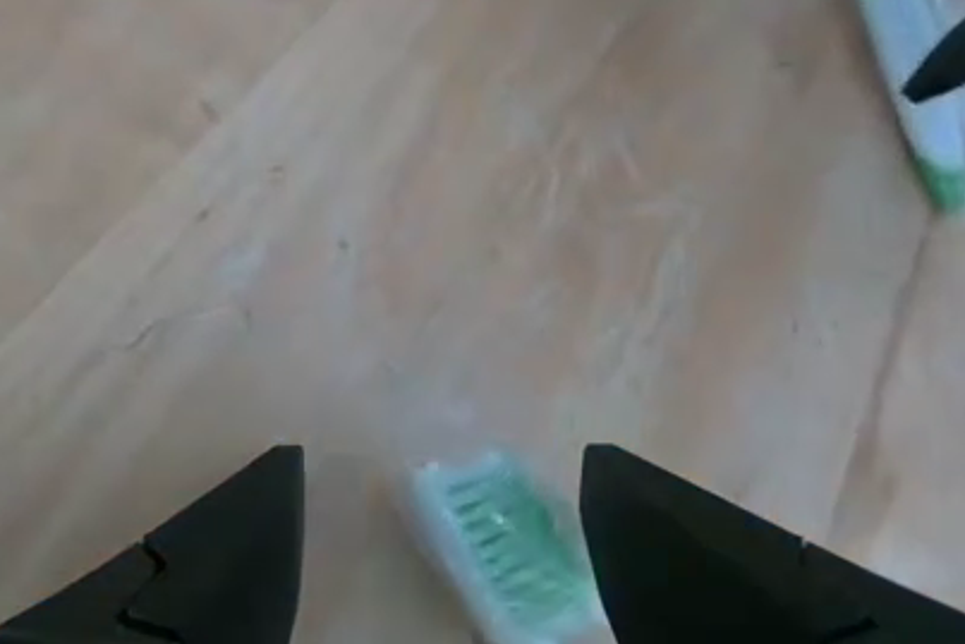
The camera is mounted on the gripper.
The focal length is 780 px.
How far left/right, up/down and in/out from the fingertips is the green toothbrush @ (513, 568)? Should be 0.011 metres right, 0.015 metres down and 0.001 metres back.
